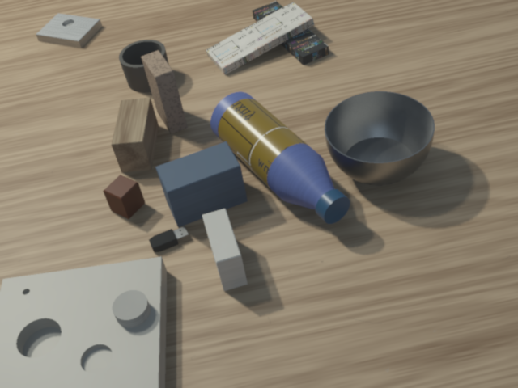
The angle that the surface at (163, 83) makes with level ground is 90 degrees.
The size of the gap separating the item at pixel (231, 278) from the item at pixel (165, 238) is 22 mm.
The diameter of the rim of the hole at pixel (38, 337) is 38 mm.
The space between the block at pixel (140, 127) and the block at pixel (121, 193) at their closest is 35 mm.
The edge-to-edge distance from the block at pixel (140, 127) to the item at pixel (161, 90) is 6 mm.
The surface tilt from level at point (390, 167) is 87 degrees.
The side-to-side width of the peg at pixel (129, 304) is 30 mm.
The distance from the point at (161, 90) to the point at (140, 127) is 46 mm.
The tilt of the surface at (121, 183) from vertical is 90 degrees.
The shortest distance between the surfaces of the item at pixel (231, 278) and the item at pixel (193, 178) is 34 mm.
